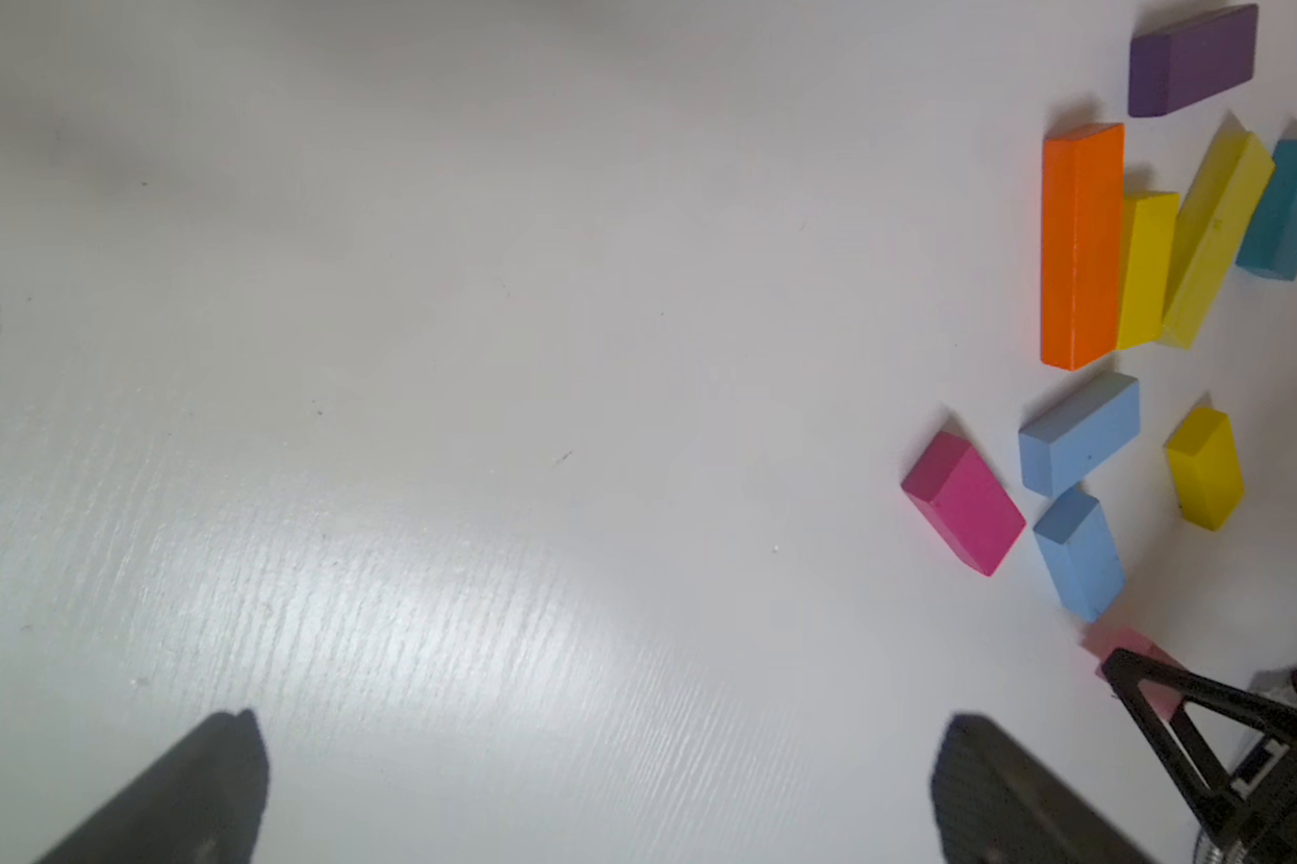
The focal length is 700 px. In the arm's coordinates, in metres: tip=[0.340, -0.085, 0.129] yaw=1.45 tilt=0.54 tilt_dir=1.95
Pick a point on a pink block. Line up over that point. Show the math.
Pink block: pixel (952, 485)
Spot straight below the gripper: (413, 465)
Gap right in the image ≈ 0.203 m
Gap up in the image ≈ -0.038 m
Image right, in the arm's axes = (cos(yaw), sin(yaw)) = (cos(1.45), sin(1.45)) = (0.121, 0.993)
Image up, in the arm's axes = (-sin(yaw), cos(yaw)) = (-0.993, 0.121)
Move = gap right × image right + gap up × image up = 0.203 × (0.121, 0.993) + (-0.038) × (-0.993, 0.121) = (0.062, 0.197) m
Goal = tip + move = (0.340, -0.085) + (0.062, 0.197) = (0.402, 0.112) m
Length of the move = √(0.062² + 0.197²) = 0.207 m
Lined up before moving (within 0.02 m)? 0.207 ≥ 0.02, so no
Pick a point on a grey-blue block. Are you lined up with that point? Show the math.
Grey-blue block: pixel (1092, 421)
Spot straight below the gripper: (413, 465)
Gap right in the image ≈ 0.285 m
Gap up in the image ≈ -0.024 m (measured in the arm's xy plane; from this camera angle, the point appears above the landing spot)
Image right, in the arm's axes = (cos(yaw), sin(yaw)) = (cos(1.45), sin(1.45)) = (0.121, 0.993)
Image up, in the arm's axes = (-sin(yaw), cos(yaw)) = (-0.993, 0.121)
Move = gap right × image right + gap up × image up = 0.285 × (0.121, 0.993) + (-0.024) × (-0.993, 0.121) = (0.058, 0.280) m
Goal = tip + move = (0.340, -0.085) + (0.058, 0.280) = (0.398, 0.195) m
Length of the move = √(0.058² + 0.280²) = 0.286 m
Lined up (within 0.02 m)? 0.286 ≥ 0.02, so no
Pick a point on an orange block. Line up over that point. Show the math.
Orange block: pixel (1085, 156)
Spot straight below the gripper: (413, 465)
Gap right in the image ≈ 0.252 m
Gap up in the image ≈ 0.080 m
Image right, in the arm's axes = (cos(yaw), sin(yaw)) = (cos(1.45), sin(1.45)) = (0.121, 0.993)
Image up, in the arm's axes = (-sin(yaw), cos(yaw)) = (-0.993, 0.121)
Move = gap right × image right + gap up × image up = 0.252 × (0.121, 0.993) + 0.080 × (-0.993, 0.121) = (-0.049, 0.260) m
Goal = tip + move = (0.340, -0.085) + (-0.049, 0.260) = (0.291, 0.175) m
Length of the move = √((-0.049)² + 0.260²) = 0.265 m
Lined up before moving (within 0.02 m)? 0.265 ≥ 0.02, so no
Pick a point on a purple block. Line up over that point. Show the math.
Purple block: pixel (1189, 60)
Spot straight below the gripper: (413, 465)
Gap right in the image ≈ 0.306 m
Gap up in the image ≈ 0.115 m
Image right, in the arm's axes = (cos(yaw), sin(yaw)) = (cos(1.45), sin(1.45)) = (0.121, 0.993)
Image up, in the arm's axes = (-sin(yaw), cos(yaw)) = (-0.993, 0.121)
Move = gap right × image right + gap up × image up = 0.306 × (0.121, 0.993) + 0.115 × (-0.993, 0.121) = (-0.077, 0.318) m
Goal = tip + move = (0.340, -0.085) + (-0.077, 0.318) = (0.263, 0.233) m
Length of the move = √((-0.077)² + 0.318²) = 0.327 m
Lined up before moving (within 0.02 m)? 0.327 ≥ 0.02, so no
